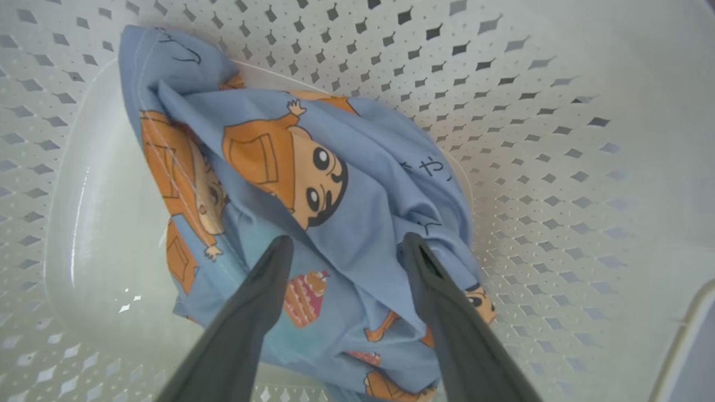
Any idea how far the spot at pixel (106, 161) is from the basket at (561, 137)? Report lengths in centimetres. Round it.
22 centimeters
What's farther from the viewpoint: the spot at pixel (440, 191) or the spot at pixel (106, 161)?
the spot at pixel (106, 161)
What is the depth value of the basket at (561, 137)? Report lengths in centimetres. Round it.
12 centimeters
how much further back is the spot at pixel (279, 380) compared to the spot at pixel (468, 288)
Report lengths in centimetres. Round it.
6 centimeters
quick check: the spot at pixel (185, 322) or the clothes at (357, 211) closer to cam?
the clothes at (357, 211)
